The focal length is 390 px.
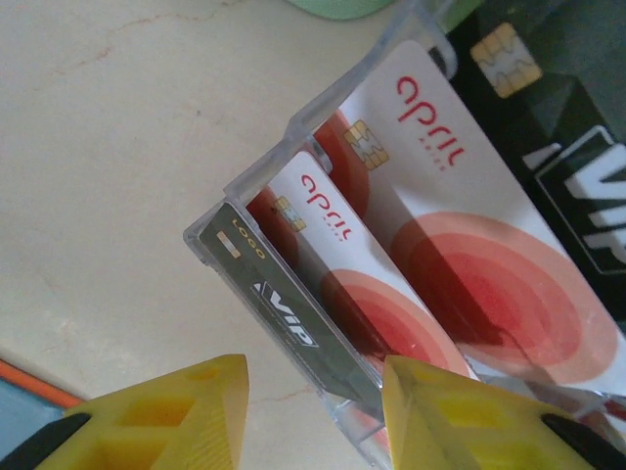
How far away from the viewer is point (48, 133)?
0.506 feet

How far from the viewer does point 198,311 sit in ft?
0.539

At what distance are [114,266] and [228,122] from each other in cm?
7.7

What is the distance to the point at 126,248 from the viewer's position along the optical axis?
0.160 meters

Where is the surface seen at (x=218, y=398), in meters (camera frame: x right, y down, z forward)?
(-0.017, 0.030, 0.070)

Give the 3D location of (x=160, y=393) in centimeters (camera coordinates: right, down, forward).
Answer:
(-2.8, 3.0, 7.2)

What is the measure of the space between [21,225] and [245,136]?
3.95 inches

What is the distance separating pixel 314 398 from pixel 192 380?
106 mm

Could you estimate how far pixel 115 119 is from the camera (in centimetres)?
15.5

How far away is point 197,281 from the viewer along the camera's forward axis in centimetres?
16.3

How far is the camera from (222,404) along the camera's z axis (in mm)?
71

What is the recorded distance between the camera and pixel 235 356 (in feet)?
0.289

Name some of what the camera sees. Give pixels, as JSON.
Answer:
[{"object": "dark card", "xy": [284, 308]}, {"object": "clear tray", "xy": [293, 127]}, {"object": "credit cards", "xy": [450, 225]}]

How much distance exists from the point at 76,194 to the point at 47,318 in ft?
0.181

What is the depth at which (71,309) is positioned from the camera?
0.533ft
